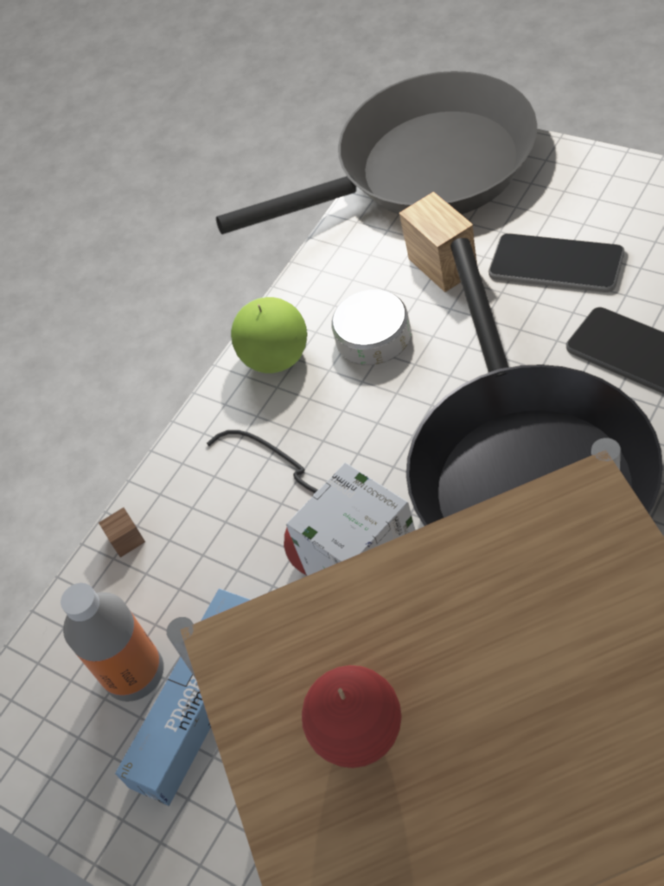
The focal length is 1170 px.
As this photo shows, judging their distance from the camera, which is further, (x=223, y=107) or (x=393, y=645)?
(x=223, y=107)

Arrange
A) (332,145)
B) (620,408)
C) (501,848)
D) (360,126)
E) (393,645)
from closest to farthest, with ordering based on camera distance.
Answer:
(501,848) < (393,645) < (620,408) < (360,126) < (332,145)

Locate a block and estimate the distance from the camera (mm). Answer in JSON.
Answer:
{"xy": [435, 239], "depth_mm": 1262}

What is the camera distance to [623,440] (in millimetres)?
1138

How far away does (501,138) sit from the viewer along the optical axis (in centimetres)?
143.8

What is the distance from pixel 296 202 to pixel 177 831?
0.718 metres

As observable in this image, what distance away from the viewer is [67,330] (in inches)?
99.88

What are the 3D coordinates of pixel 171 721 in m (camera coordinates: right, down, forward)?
(-0.141, 0.244, 1.027)

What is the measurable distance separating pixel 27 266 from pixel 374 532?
1.966 m

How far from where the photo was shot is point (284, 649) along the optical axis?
2.527 ft

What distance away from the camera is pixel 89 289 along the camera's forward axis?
2.601 m

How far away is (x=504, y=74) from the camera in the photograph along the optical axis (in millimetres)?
2761

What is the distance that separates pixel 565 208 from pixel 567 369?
0.918 feet

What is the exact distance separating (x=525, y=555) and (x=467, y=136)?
81.6 centimetres

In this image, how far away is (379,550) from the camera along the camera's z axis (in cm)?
80.0

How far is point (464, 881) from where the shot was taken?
663 millimetres

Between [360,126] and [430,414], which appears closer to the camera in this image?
[430,414]

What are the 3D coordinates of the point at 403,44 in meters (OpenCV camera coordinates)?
(0.177, -0.989, 2.902)
